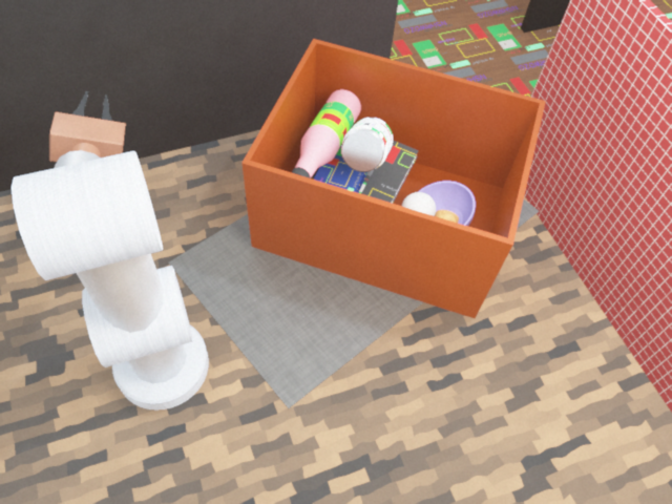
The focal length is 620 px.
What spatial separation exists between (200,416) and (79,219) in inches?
17.45

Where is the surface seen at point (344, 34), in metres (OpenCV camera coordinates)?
(0.022, -0.527, 1.505)

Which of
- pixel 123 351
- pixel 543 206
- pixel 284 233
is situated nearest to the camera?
pixel 123 351

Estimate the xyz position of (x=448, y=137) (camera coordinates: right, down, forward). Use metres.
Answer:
(0.204, -0.208, 1.127)

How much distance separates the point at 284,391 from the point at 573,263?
90.3 cm

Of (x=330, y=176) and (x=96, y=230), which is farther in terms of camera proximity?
(x=330, y=176)

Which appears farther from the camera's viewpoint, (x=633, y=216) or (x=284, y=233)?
(x=633, y=216)

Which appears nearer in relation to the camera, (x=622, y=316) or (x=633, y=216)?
(x=633, y=216)

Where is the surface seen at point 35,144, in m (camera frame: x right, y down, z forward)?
(-0.692, -0.248, 1.434)

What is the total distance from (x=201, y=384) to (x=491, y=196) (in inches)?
24.69

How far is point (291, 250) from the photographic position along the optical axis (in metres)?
1.053

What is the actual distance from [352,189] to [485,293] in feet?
0.893

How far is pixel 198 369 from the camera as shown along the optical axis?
0.925 meters

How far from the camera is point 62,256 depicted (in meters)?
0.584

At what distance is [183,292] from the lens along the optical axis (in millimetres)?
1034

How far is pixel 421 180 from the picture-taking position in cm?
118.6

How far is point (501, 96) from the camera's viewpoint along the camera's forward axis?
1.017m

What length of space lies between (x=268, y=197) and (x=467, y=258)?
0.313 metres

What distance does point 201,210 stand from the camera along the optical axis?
1128 mm

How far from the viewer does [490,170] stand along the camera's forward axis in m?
1.159

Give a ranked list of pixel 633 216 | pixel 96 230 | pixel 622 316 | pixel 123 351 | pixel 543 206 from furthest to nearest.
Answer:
1. pixel 543 206
2. pixel 622 316
3. pixel 633 216
4. pixel 123 351
5. pixel 96 230

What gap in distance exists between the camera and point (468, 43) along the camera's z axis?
2.655m

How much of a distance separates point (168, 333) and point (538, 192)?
1117mm
